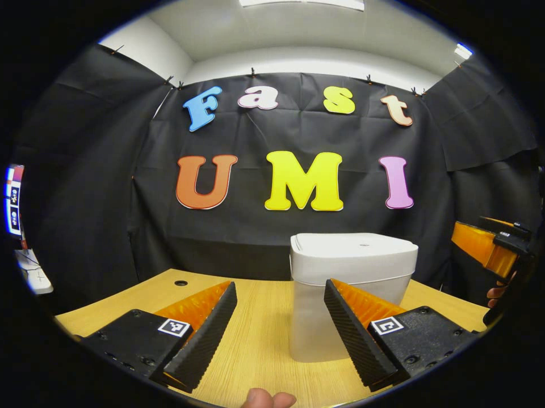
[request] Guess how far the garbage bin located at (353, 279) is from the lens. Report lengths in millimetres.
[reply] 190
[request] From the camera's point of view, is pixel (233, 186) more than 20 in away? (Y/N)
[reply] Y.
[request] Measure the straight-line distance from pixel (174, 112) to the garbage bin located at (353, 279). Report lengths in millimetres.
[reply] 1162
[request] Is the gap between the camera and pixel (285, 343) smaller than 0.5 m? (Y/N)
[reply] Y.
